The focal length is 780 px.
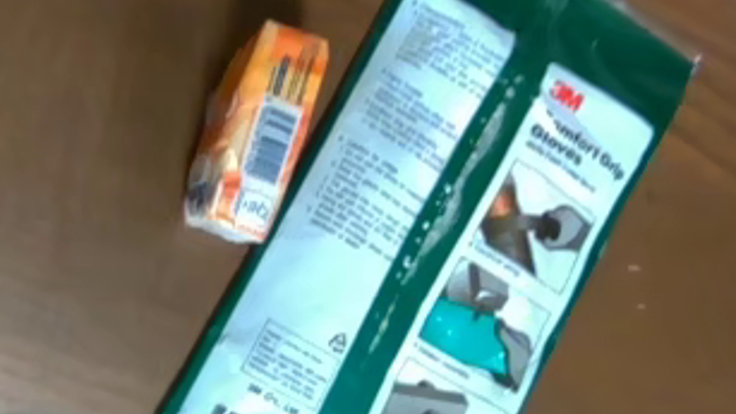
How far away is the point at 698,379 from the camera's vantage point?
402 millimetres

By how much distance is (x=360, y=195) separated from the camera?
322 millimetres

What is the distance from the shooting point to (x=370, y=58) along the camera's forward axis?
0.331 metres

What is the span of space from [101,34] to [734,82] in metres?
0.304

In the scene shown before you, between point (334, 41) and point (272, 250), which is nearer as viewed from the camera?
point (272, 250)

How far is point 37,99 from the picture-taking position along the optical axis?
11.32 inches

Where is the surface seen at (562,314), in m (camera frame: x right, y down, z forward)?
(0.083, 0.047, 0.363)

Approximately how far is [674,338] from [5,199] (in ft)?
1.016

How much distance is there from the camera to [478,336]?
13.46 inches

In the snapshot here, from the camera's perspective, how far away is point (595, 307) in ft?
1.249

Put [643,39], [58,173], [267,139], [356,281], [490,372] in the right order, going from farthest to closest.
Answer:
[643,39], [490,372], [356,281], [58,173], [267,139]

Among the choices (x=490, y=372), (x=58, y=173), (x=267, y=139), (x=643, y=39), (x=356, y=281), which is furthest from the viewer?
(x=643, y=39)

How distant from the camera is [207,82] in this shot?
0.314 m

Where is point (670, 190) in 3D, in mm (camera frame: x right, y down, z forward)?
(139, -8, 397)

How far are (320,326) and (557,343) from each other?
0.392 ft

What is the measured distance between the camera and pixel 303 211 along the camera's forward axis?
1.034 feet

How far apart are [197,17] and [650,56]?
213mm

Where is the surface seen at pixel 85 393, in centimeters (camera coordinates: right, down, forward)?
(-11.1, 7.4, 29.4)

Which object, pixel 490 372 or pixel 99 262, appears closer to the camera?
pixel 99 262

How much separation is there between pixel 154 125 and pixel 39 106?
0.151 ft

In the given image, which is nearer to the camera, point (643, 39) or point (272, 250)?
point (272, 250)

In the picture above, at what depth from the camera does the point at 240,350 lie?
0.995 ft

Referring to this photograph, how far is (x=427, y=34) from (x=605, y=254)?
13.4 centimetres
